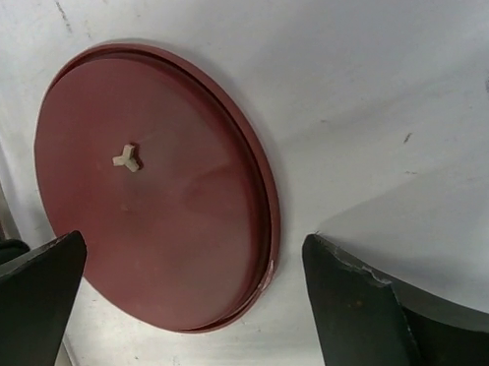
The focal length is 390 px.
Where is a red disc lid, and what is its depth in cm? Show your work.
Position in the image: (153, 165)
Opposite edges: (71, 61), (243, 310)
Size in the image = sqrt((243 - 71)^2 + (310 - 61)^2) = 303 px
Actual size ≈ 13.5 cm
Depth = focal length * actual size / size in the image = 390 * 13.5 / 303 = 17.4 cm
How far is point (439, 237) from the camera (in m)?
0.12
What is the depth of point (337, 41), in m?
0.12
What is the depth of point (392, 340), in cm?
8.0
